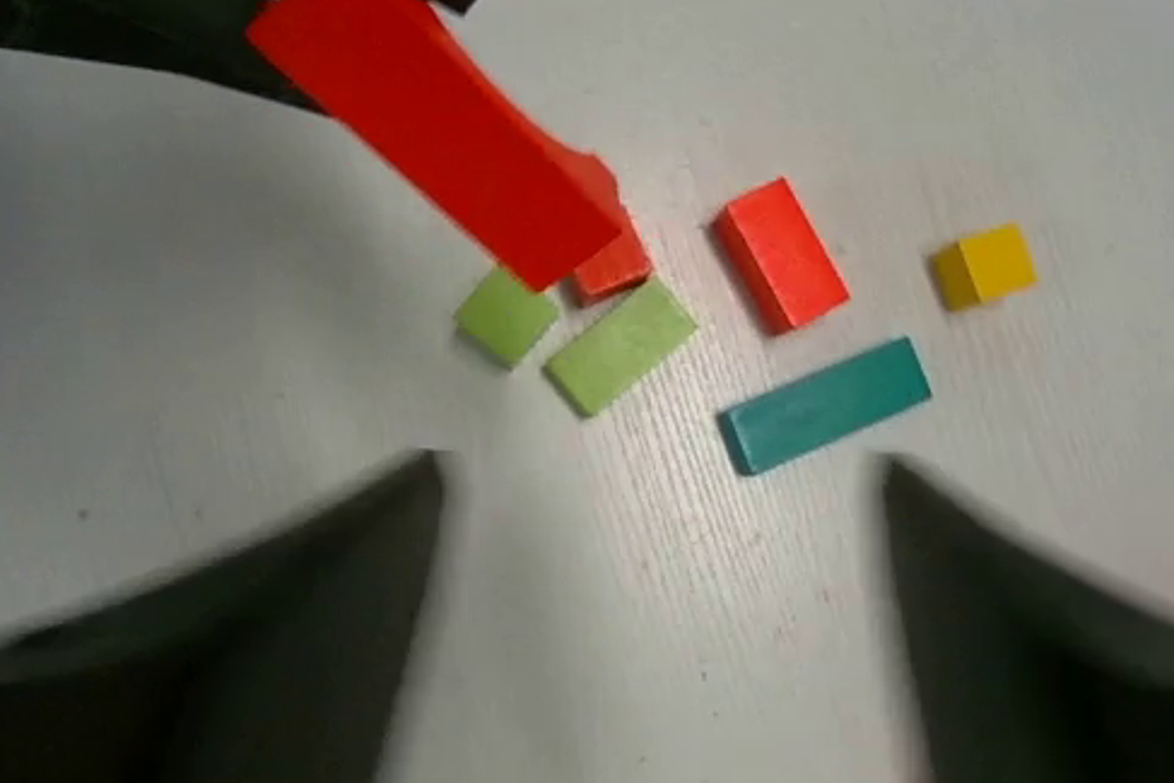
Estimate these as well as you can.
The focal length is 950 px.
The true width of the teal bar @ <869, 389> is 0.026m.
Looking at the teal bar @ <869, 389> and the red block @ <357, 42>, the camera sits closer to the red block.
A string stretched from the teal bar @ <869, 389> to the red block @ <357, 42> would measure 0.226m.
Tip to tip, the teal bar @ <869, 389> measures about 0.077m.
